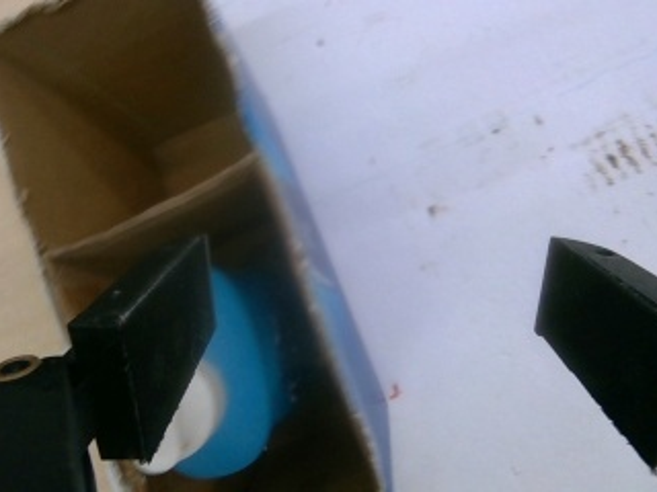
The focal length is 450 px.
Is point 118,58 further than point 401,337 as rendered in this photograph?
No

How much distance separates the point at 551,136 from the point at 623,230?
8.5 cm

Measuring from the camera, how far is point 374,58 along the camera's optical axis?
33.8 centimetres

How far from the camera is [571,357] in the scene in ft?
0.298

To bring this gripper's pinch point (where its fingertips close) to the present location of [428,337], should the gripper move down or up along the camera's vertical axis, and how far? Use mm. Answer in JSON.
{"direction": "down", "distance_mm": 59}

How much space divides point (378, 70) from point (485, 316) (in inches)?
7.87

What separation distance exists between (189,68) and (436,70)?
179 mm

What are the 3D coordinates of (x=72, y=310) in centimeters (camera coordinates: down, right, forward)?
(2.6, -10.3, 17.9)

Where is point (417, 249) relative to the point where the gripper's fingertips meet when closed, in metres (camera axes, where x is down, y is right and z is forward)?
(-0.005, 0.055, 0.213)

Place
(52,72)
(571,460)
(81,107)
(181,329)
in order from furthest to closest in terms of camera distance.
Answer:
(571,460)
(81,107)
(52,72)
(181,329)

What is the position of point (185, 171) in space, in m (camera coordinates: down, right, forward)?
(-0.057, -0.108, 0.340)

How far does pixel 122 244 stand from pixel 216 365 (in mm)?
78

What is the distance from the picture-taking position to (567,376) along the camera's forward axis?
31.4 centimetres

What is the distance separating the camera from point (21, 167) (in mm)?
185

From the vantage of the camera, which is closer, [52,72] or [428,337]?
[52,72]

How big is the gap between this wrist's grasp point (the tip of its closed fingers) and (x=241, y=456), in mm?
95

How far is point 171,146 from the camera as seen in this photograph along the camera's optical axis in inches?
13.41

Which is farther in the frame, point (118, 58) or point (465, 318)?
point (465, 318)

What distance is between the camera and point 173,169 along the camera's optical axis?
34.0 cm

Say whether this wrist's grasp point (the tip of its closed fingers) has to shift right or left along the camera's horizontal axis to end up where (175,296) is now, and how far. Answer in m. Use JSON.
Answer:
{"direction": "left", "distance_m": 0.040}

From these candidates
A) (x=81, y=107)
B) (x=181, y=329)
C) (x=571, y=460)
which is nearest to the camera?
(x=181, y=329)

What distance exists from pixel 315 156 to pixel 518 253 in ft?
0.542

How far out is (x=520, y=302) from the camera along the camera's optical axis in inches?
12.57

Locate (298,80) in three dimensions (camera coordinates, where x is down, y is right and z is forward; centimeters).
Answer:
(-12.7, -2.3, 34.2)

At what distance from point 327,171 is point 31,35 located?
0.193 meters

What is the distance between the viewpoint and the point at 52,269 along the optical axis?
0.577 feet

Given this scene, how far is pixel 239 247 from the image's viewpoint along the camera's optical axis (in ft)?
1.039
